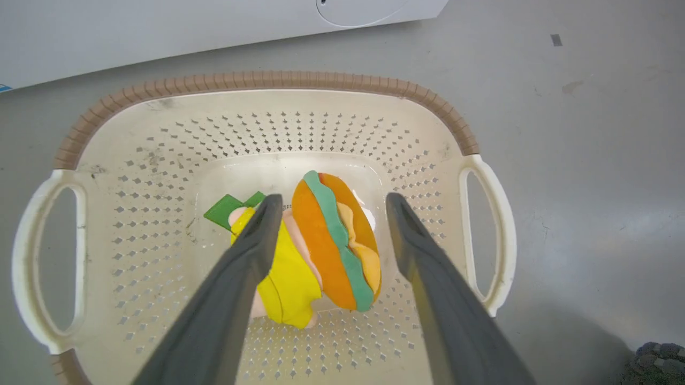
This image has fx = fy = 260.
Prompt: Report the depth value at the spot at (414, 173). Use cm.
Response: About 27.9cm.

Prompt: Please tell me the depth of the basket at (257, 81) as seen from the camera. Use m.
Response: About 0.194m.

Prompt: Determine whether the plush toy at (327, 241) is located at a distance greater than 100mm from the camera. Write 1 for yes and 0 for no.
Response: 1

